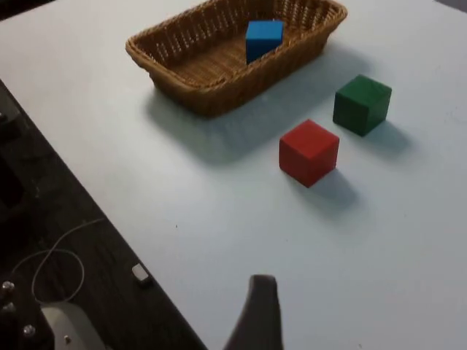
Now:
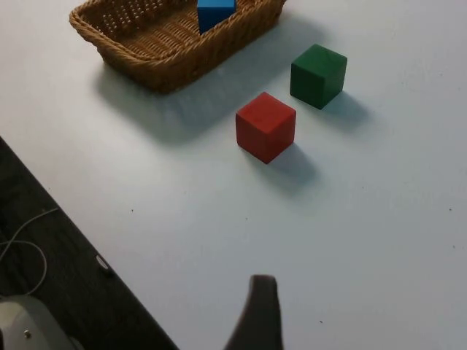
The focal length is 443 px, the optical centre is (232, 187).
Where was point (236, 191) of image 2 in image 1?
[277, 213]
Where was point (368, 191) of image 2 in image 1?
[409, 220]
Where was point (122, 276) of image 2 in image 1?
[166, 290]
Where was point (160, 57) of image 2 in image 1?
[209, 84]
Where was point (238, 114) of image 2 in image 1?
[282, 140]
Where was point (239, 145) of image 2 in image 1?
[281, 169]
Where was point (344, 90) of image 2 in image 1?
[387, 118]
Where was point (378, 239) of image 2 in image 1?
[418, 268]
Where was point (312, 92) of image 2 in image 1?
[355, 121]
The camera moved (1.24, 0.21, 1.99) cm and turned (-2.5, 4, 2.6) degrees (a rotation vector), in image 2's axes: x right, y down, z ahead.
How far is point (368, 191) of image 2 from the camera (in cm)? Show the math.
Same point in image 1: (409, 220)
Lens distortion: small
With the camera's turn undone = (409, 220) rotated by (2.5, -4, -2.6) degrees = (375, 193)
Parallax in x = 375 − 368 = 7 px, too small to triangulate
Depth by eye ≈ 48.3 cm
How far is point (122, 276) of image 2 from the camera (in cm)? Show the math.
Same point in image 1: (166, 290)
Lens distortion: small
With the camera's turn undone = (166, 290) rotated by (2.5, -4, -2.6) degrees = (139, 275)
Parallax in x = 139 − 122 = 17 px
Pixels from centre = 139 − 232 = -93 px
Depth = (focal length × move right − pixels from centre × move ahead) / parallax = (443 × 1.24 − (-93) × 1.99) / 17 = (549.32 − (-185.07)) / 17 = 734.39 / 17 = 43.2 cm
